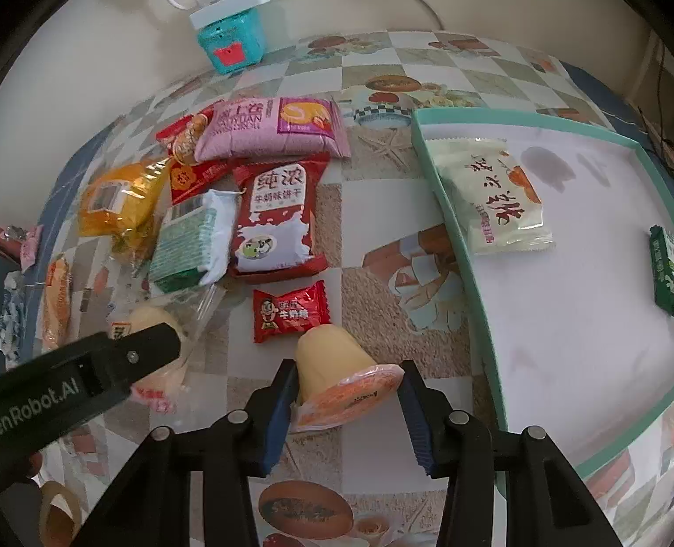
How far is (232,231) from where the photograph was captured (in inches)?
5.46

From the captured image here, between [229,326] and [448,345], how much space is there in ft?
0.394

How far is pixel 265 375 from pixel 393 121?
7.90 inches

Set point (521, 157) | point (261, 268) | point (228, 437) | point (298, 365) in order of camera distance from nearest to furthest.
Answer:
point (228, 437) < point (298, 365) < point (261, 268) < point (521, 157)

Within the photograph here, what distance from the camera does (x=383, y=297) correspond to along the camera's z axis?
0.450 ft

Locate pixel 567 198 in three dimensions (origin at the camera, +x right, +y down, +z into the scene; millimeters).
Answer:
(168, -60, 139)

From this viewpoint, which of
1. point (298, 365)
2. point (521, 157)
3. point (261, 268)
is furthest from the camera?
point (521, 157)

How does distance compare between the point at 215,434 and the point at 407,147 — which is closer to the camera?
the point at 215,434

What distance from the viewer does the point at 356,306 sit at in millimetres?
138

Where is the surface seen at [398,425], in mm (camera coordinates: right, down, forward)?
(30, 73, 113)

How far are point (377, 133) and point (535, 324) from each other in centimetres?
16.7

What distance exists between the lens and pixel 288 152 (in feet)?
0.559

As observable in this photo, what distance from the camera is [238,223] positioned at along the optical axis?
0.139 metres

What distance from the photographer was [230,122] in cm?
15.1

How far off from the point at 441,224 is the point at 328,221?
0.066m

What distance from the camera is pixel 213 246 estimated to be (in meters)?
0.127

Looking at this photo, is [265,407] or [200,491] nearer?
[265,407]

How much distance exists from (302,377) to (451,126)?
18.2 cm

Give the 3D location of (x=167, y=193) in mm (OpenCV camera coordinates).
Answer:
(-140, -69, 186)

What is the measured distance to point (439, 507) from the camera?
0.298ft

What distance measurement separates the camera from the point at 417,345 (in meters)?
0.126

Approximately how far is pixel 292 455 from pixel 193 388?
71 mm
